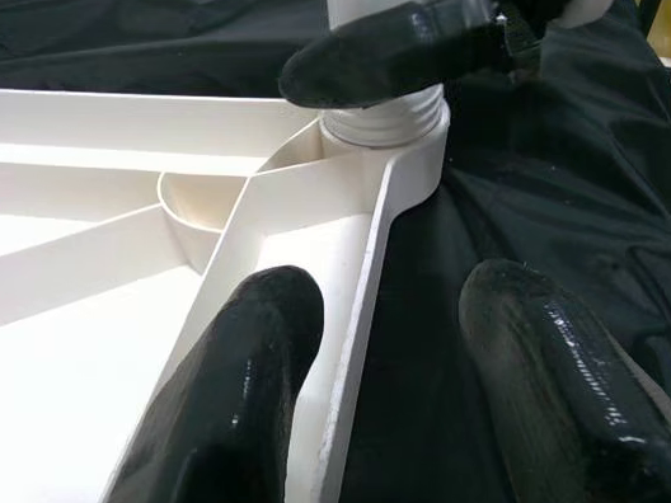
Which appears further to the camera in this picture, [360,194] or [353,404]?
[360,194]

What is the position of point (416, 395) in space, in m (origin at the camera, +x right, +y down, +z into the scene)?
(0.023, 0.041, 0.145)

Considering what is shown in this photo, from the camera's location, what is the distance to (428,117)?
0.613 ft

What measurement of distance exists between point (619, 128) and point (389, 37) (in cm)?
13.4

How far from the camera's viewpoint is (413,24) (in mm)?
150

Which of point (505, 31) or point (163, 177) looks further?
point (163, 177)

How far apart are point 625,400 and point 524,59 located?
0.448 ft

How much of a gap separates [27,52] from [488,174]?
30.2 centimetres

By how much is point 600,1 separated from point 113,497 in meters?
0.183

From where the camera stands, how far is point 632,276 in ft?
0.581

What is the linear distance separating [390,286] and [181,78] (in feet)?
0.659

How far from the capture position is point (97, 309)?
19.0cm

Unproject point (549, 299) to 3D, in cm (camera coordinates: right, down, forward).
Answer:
(3.1, 0.7, 7.3)

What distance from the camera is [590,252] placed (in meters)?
0.183

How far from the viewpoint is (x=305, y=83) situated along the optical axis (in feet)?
0.545

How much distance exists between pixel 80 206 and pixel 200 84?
0.109m

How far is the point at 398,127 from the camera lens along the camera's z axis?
0.184m

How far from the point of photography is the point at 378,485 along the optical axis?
12.9 cm

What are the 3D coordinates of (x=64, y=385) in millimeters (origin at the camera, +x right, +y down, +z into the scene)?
(-88, 44, 168)

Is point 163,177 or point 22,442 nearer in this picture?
point 22,442

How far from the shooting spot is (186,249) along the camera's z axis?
195mm
